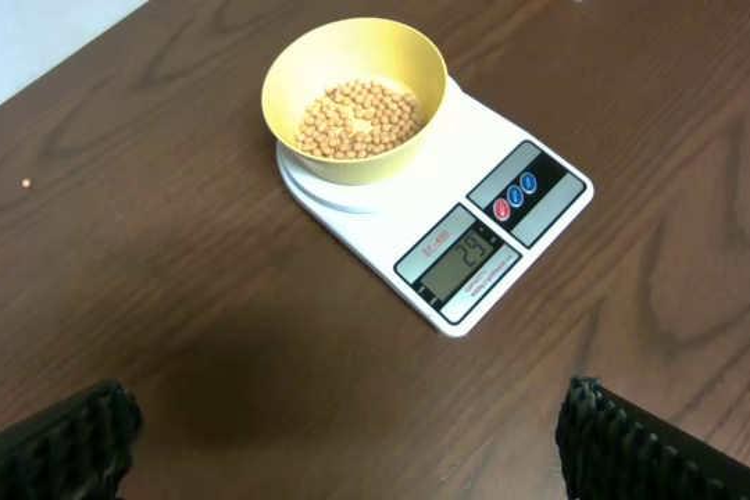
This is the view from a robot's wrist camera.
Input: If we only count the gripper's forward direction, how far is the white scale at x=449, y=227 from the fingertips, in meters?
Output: About 0.209 m along the axis.
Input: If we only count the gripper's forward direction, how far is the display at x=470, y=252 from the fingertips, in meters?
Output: About 0.196 m along the axis.
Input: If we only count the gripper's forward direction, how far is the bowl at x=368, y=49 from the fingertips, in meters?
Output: About 0.282 m along the axis.
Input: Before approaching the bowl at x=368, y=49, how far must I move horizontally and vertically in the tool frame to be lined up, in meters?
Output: Aligning the claw with the bowl at x=368, y=49 in the gripper's own frame takes 0.012 m to the right and 0.060 m up.
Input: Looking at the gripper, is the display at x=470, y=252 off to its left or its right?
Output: Right for the display at x=470, y=252.
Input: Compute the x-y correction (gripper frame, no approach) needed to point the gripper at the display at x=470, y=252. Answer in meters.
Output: Aligning the claw with the display at x=470, y=252 in the end effector's frame takes 0.078 m to the right and 0.059 m down.
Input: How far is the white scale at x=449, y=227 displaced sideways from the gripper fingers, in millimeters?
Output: Probably 66 mm to the right.
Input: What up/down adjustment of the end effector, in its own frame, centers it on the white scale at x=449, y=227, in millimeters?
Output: The TCP, moving up or down in the gripper frame to center on the white scale at x=449, y=227, needs to go 47 mm down.
